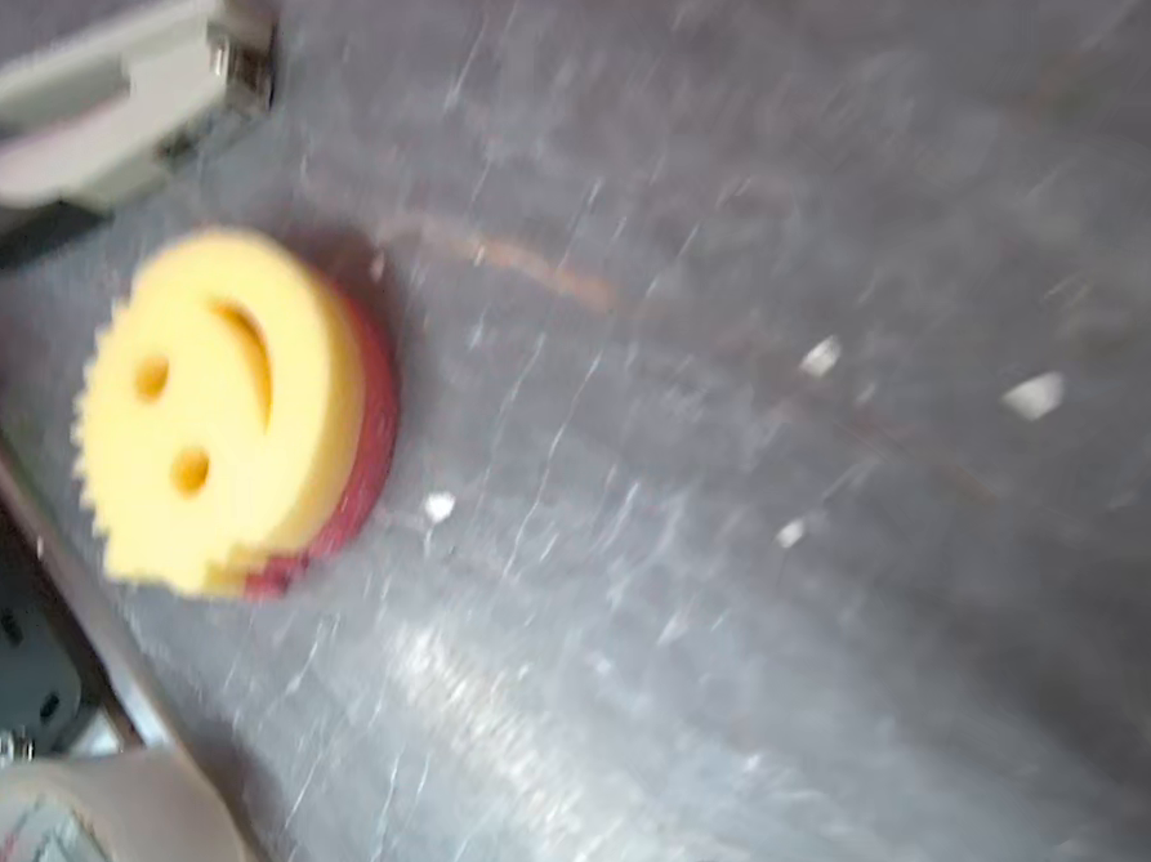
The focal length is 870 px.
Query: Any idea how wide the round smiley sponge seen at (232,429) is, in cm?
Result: 10.4 centimetres
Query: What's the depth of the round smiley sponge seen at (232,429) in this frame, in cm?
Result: 25.6 centimetres
